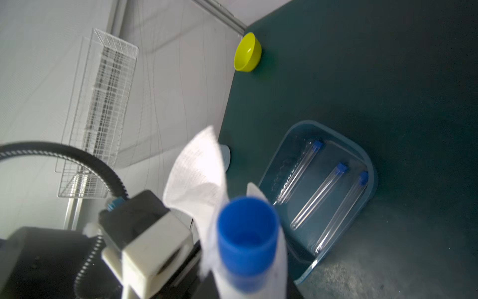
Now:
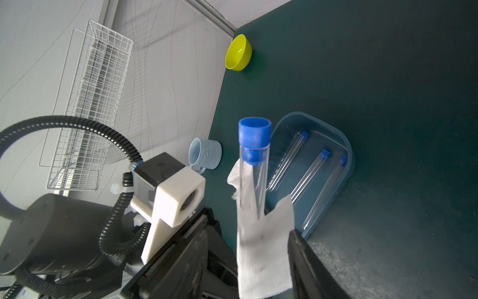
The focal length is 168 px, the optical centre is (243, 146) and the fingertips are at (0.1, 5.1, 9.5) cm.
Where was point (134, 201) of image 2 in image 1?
[105, 253]
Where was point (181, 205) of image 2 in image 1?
[158, 270]
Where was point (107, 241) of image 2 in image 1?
[83, 288]
